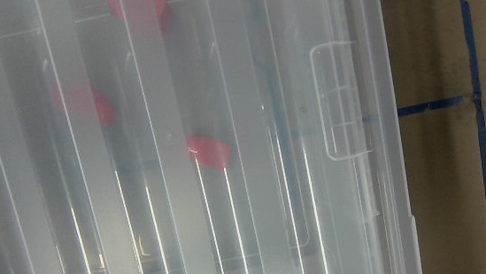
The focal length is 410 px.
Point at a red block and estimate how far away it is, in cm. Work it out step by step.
Pixel: (212, 153)
Edges: (188, 147), (230, 157)
Size in the image = sqrt((230 - 188)^2 + (157 - 147)^2) = 43 px
True size: about 4.5 cm
Depth = focal length * true size / size in the image = 410 * 4.5 / 43 = 42.9 cm
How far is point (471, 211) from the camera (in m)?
0.505
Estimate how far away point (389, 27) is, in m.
0.469
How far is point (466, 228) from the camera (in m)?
0.508
